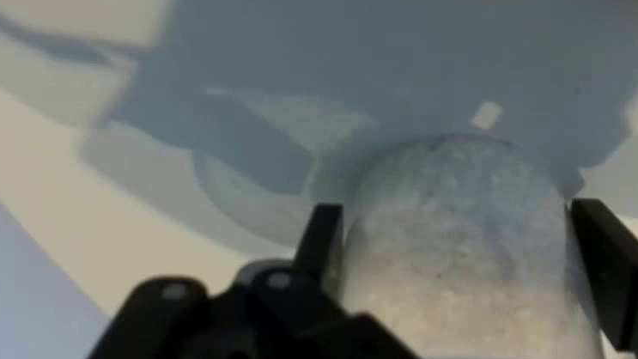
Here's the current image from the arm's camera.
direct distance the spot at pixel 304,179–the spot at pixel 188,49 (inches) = 2
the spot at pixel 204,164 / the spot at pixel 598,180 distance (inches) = 4
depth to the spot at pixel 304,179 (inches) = 7
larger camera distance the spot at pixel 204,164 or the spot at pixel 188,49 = spot at pixel 204,164
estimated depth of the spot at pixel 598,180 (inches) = 7
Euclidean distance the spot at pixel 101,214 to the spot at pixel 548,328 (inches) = 6
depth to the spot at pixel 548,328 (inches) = 5
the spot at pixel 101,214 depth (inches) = 8
